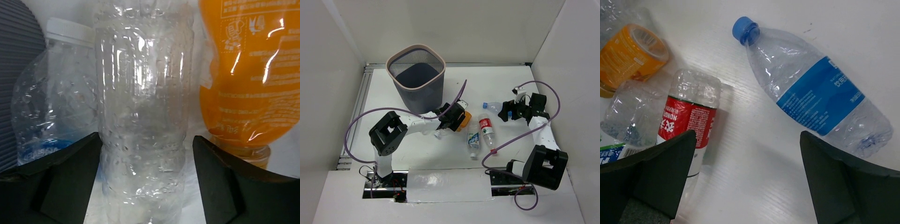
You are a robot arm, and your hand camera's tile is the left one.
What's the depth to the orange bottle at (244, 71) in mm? 96mm.
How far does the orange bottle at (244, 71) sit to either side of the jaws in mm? 50mm right.
